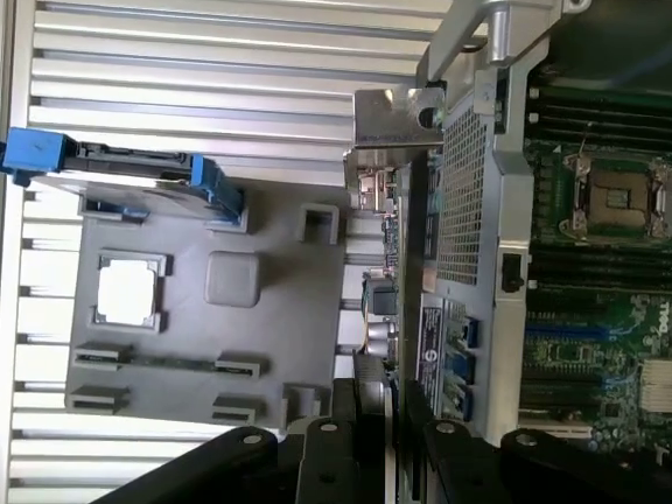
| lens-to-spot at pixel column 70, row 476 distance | 38.7 centimeters |
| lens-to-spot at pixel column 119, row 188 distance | 25.8 centimeters |
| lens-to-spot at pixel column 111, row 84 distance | 39.1 centimeters |
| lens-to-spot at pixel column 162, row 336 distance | 38.1 centimeters |
